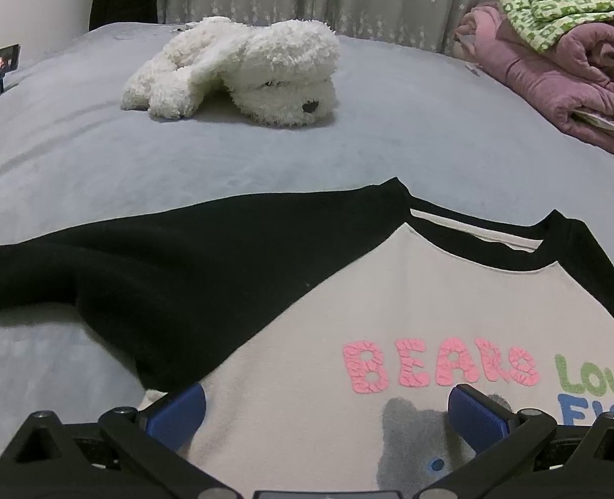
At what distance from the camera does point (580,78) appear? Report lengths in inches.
24.3 in

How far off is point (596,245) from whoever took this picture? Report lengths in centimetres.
23.5 cm

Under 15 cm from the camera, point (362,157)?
no

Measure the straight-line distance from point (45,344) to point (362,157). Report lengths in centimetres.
29.6 cm

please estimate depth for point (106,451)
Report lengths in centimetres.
7.6 cm

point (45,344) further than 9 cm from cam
yes

